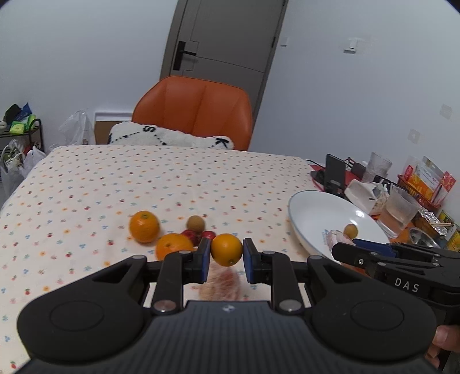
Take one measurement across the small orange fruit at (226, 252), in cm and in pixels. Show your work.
True span ≈ 2.3 cm
Edges: (226, 233), (226, 266)
Span in pixels = 266 − 233 = 33 px
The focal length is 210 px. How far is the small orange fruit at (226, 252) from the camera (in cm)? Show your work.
Distance from the camera = focal length × true span ÷ span in pixels = 210 × 2.3 ÷ 33 = 14.6 cm
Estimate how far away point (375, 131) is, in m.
0.818
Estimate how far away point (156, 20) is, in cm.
112.1
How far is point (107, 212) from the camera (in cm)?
26.4
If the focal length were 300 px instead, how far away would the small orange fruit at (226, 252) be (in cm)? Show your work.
Distance from the camera = focal length × true span ÷ span in pixels = 300 × 2.3 ÷ 33 = 20.9 cm
